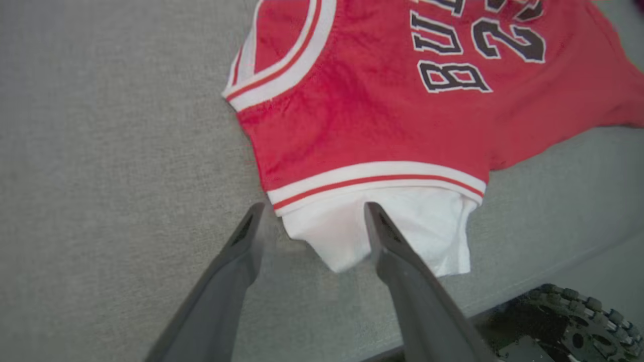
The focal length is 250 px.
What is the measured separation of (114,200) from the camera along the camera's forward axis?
14.1 centimetres

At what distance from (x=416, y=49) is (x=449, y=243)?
140 mm

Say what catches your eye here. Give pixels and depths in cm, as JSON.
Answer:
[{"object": "white sleeve", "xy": [342, 226], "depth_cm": 15.1}, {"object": "dark studded wheel", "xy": [579, 311], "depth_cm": 39.2}]

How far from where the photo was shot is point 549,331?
1.308 ft

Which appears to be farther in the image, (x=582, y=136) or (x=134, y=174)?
(x=582, y=136)

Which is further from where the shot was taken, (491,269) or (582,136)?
(582,136)

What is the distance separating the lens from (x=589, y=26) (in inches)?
8.96

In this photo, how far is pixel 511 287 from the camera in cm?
19.8

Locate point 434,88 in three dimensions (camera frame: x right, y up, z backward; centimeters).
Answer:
(8.6, 8.0, -18.8)

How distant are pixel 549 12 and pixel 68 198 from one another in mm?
415

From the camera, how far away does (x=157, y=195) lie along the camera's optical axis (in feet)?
0.48

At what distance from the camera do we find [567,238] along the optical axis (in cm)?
21.0

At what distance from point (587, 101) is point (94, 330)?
1.345 feet

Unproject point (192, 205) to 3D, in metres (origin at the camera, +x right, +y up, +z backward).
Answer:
(-0.078, -0.008, -0.149)

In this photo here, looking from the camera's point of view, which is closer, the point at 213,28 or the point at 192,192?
the point at 192,192

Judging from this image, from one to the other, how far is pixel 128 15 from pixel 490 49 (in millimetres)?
289

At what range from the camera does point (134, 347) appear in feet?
0.44

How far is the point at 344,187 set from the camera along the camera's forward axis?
0.501ft
